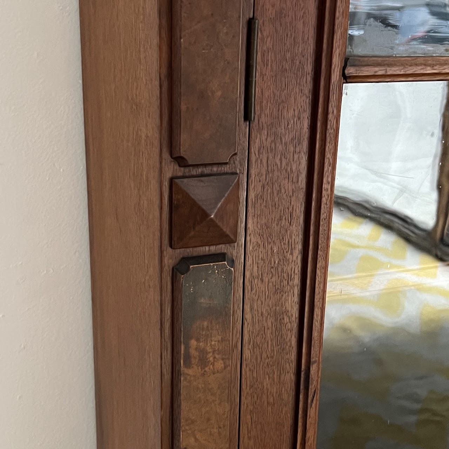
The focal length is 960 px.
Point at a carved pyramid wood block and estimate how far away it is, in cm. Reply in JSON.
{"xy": [205, 211], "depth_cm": 59.6}
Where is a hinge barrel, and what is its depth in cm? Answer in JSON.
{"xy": [251, 69], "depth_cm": 58.6}
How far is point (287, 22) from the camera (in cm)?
58.9
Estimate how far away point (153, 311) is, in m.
0.620
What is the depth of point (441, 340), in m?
0.730
